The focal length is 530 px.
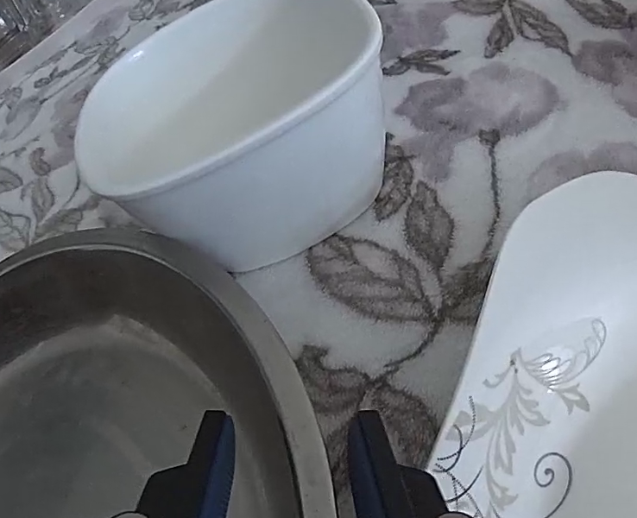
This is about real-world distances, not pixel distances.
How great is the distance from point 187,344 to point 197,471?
0.274ft

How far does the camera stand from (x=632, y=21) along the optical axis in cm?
20.4

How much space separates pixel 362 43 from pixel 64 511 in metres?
0.188

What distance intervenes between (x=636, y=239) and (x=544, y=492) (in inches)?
2.75

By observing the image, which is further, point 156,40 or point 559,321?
point 156,40

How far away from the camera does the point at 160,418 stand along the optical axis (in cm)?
16.7

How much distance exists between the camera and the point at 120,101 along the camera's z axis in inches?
7.79

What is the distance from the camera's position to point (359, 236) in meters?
0.186

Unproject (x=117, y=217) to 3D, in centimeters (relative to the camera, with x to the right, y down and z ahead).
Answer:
(-9.6, -2.1, 24.1)

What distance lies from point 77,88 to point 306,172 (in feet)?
0.955

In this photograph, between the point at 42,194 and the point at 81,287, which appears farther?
the point at 42,194

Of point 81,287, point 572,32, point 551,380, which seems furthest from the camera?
point 572,32

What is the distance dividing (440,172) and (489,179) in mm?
19

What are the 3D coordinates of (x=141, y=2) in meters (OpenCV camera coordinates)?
(-0.160, -0.240, 0.430)

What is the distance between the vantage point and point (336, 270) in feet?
0.591

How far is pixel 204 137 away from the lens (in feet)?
0.769

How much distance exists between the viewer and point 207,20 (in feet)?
0.676

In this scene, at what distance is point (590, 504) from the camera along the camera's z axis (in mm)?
107

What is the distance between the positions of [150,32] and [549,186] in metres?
0.324

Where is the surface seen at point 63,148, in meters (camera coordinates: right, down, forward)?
(-0.153, -0.069, 0.290)

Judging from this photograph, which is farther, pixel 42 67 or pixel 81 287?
pixel 42 67

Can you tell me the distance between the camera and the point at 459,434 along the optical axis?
0.370 feet

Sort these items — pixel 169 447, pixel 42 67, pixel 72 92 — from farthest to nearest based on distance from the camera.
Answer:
pixel 42 67
pixel 72 92
pixel 169 447
